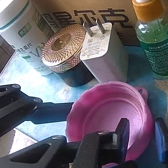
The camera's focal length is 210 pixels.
- pixel (26, 40) to the pink lid at (110, 116) dist: 13.2 centimetres
- the pink lid at (110, 116) camera range: 16.9 centimetres
- pixel (82, 50) z distance from camera: 19.2 centimetres
- lens-to-pixel (51, 142) distance: 9.2 centimetres
- d_depth(pixel (26, 40), pixel (136, 85)): 3.3 centimetres
